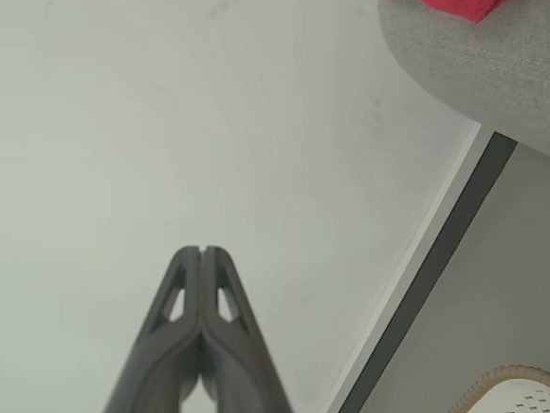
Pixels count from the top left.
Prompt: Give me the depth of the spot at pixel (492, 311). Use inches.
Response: approximately 25.7 inches

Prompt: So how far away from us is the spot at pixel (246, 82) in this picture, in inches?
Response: approximately 21.5 inches

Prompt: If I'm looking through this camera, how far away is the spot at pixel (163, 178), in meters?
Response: approximately 0.572 meters

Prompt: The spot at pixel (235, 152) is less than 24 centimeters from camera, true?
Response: no

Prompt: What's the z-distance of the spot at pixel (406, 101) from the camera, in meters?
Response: approximately 0.596 meters

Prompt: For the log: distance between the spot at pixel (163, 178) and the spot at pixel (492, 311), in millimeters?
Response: approximately 472 millimeters

